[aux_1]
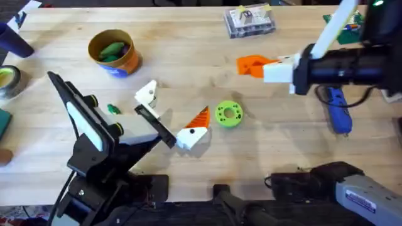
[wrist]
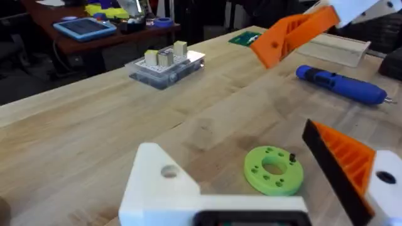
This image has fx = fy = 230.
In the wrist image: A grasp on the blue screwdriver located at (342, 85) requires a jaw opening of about 4.6 cm.
